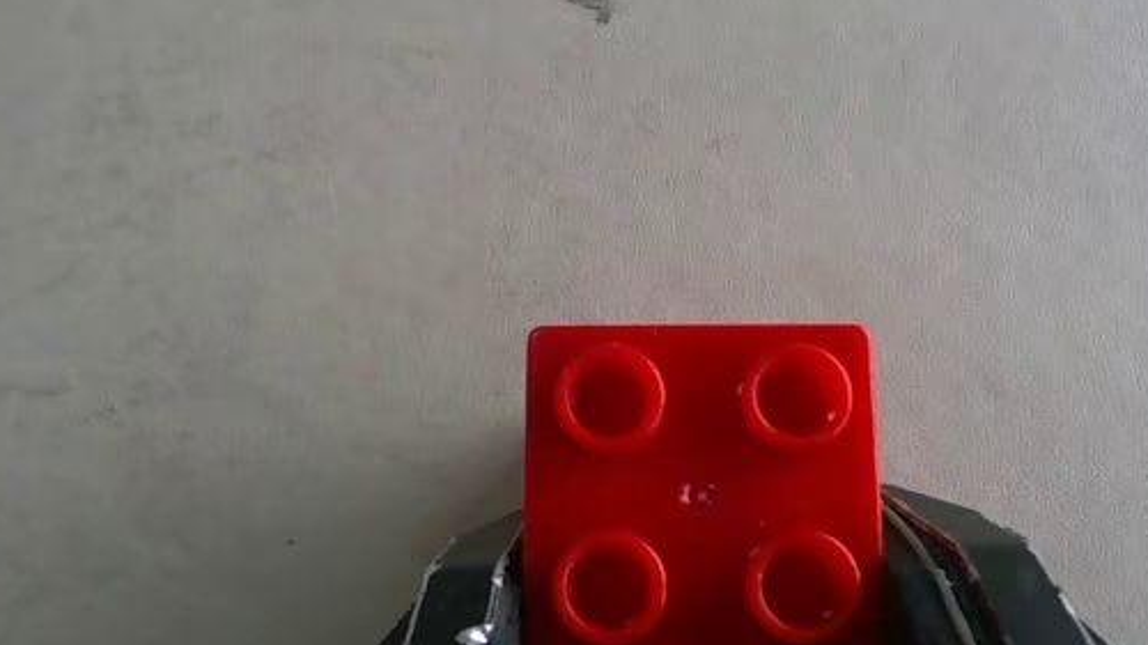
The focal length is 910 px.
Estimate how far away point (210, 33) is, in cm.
12.2
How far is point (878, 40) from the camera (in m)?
0.124
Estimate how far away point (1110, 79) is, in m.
0.122
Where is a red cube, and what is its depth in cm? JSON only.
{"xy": [706, 494], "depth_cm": 7.9}
